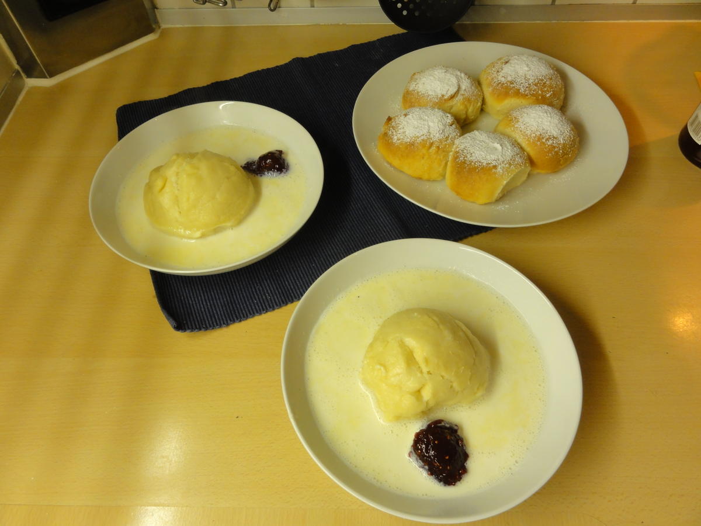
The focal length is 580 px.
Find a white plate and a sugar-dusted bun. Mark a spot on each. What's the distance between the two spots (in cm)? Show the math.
White plate: pixel (535, 187), depth ≈ 55.6 cm
Sugar-dusted bun: pixel (419, 141), depth ≈ 54.4 cm
Offset across the image ≈ 11.9 cm
Depth offset = 55.6 − 54.4 = 1.2 cm
Distance = √(offset across the image² + depth offset²) = √(11.9² + 1.2²) = 12.0 cm
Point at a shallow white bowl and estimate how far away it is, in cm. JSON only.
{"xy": [181, 128], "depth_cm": 59.7}
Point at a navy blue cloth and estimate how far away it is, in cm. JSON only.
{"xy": [340, 195], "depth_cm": 58.2}
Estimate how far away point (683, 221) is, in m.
0.561
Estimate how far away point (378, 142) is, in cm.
57.2
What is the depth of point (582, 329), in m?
0.499
